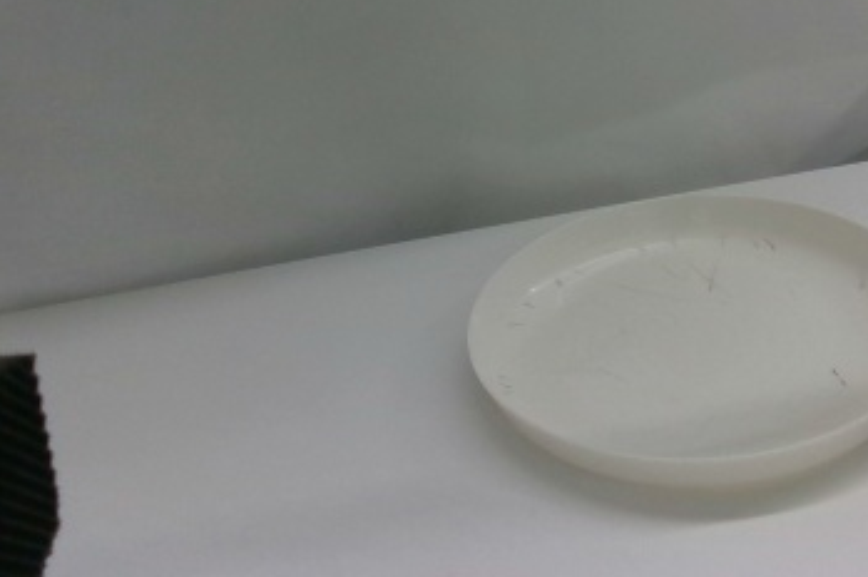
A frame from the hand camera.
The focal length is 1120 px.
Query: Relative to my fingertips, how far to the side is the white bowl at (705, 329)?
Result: 8.8 centimeters to the right to line up with the white bowl at (705, 329).
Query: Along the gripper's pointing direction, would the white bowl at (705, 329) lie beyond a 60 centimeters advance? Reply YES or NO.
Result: NO
